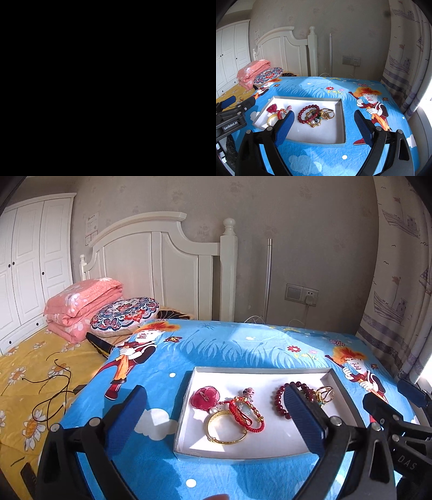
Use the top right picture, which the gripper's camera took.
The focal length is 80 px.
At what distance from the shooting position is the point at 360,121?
0.296 ft

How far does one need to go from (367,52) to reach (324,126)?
722 millimetres

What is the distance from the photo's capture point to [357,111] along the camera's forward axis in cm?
10.2

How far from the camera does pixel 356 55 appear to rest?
2.272ft

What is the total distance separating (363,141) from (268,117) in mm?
330

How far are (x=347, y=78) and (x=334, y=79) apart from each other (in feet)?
0.298

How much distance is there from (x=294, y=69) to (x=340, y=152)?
1000 mm

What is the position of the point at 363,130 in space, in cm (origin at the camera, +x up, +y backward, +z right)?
(-4.6, -7.8, 4.4)

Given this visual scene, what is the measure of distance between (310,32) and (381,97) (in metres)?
0.800

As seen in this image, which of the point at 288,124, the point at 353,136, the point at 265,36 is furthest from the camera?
the point at 265,36

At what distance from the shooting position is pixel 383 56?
1.942ft

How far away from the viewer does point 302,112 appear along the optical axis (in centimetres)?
27.7

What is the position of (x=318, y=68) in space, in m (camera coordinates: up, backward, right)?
(0.230, -0.903, -0.071)

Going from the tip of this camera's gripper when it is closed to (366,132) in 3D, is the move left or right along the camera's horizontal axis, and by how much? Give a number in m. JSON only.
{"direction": "right", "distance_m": 0.043}

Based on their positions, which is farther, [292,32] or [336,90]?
[292,32]

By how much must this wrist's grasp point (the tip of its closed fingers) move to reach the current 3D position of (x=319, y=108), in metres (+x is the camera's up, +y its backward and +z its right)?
(-0.028, -0.145, -0.018)

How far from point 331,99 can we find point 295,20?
3.288ft

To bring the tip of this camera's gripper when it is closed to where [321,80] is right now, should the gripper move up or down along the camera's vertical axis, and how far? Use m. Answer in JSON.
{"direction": "up", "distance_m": 0.089}

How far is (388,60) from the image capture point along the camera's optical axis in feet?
1.364

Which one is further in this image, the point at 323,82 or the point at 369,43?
the point at 369,43

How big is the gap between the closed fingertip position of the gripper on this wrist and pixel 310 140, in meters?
0.126

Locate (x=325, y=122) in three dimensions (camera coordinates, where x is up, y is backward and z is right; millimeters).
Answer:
(-103, -244, 2)

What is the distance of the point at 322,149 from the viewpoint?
6.78 inches

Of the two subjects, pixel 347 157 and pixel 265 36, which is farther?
pixel 265 36

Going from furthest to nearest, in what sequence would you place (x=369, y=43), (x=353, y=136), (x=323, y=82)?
(x=369, y=43) > (x=323, y=82) > (x=353, y=136)

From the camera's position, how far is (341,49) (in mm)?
719

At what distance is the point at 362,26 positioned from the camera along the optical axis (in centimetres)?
53.0
